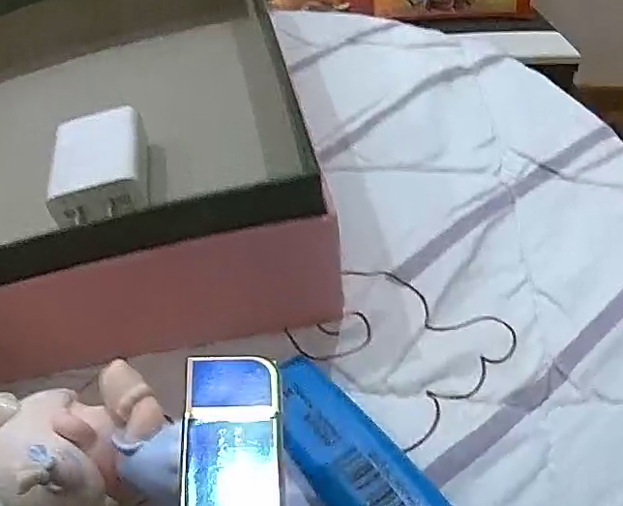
1. How far is the spot at (x=246, y=306) from where the picture was taken? Give it in centimetres. Format: JSON
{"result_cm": 17.9}
2. Okay, how far behind the spot at (x=9, y=500) does the spot at (x=58, y=179) sit? Give it in centimetres. Format: JSON
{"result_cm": 8.7}
3. What's the depth of the spot at (x=556, y=312) in this frame? Give it in centimetres. Format: JSON
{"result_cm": 18.5}
4. What distance separates the spot at (x=315, y=193) from the spot at (x=246, y=306)? Give it in centimetres. Format: JSON
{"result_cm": 4.5}
5. Say the depth of the spot at (x=391, y=450). Give it in centimetres. Format: JSON
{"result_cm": 14.9}
6. What's the camera depth reading for the spot at (x=564, y=335)? Give it in centimetres. Format: JSON
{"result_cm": 17.9}
7. From the viewpoint of this shot, is the spot at (x=315, y=193) under 11 cm away? Format: JSON
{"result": false}
